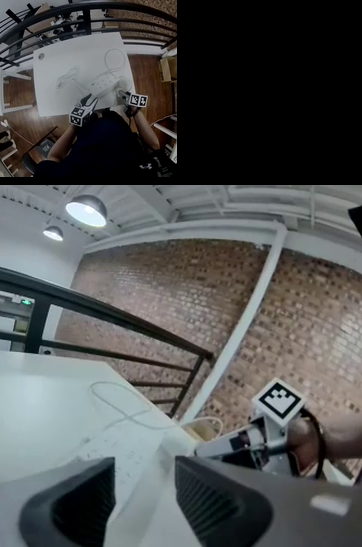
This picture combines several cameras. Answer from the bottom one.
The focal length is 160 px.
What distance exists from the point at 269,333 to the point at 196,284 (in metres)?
1.071

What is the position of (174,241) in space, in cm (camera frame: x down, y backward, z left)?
(-195.9, -228.9, 1.2)

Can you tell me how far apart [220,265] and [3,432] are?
2309 millimetres

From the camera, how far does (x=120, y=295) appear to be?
2796 millimetres

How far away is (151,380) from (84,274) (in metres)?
4.030

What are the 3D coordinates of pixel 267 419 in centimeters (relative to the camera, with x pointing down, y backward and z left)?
(8.1, -24.7, -13.8)

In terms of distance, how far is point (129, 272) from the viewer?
275.1 cm

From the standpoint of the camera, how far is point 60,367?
39.6cm

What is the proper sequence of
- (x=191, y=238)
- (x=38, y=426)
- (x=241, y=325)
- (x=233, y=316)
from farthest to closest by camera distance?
(x=191, y=238), (x=233, y=316), (x=241, y=325), (x=38, y=426)

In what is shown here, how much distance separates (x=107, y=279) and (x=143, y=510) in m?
3.940

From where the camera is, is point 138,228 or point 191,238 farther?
point 138,228

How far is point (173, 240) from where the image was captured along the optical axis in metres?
2.297

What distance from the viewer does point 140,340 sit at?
238.6 cm

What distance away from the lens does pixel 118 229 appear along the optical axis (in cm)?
325.0

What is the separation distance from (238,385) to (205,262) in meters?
1.562

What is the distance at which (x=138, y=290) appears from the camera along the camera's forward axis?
8.409ft

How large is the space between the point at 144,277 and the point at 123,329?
0.951 metres

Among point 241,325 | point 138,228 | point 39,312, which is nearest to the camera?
point 39,312

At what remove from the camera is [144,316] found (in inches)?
95.18

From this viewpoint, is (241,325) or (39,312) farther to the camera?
(241,325)

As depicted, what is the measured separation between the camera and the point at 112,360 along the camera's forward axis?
2655 millimetres

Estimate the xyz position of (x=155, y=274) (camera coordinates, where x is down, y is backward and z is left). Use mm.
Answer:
(-1456, -2402, 342)

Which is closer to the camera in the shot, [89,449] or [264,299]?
[89,449]
